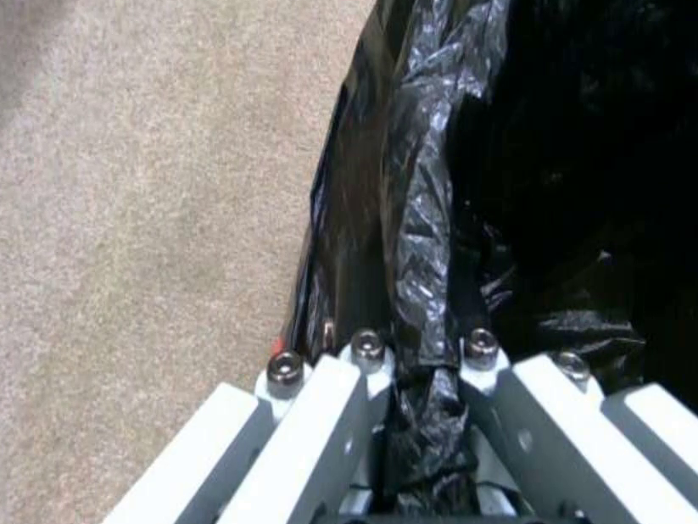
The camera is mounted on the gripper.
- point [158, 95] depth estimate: 36 cm.
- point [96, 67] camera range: 35 cm.
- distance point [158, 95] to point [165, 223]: 9 cm.
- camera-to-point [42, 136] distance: 33 cm.
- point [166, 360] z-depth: 31 cm.
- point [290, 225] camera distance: 35 cm.
